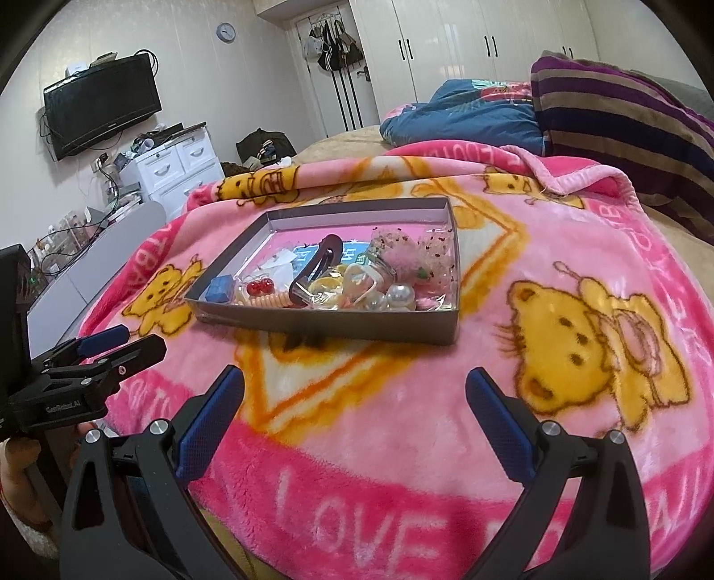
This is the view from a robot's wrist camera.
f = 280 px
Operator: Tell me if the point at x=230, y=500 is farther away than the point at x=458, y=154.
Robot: no
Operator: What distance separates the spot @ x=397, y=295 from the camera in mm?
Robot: 231
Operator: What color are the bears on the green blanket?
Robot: The blanket is pink rather than green, and the bears on it are yellow.
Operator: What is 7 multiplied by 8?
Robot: 7 multiplied by 8 is 56.
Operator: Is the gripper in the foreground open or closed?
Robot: It is open.
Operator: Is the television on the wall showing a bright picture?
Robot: No, the television screen is dark.
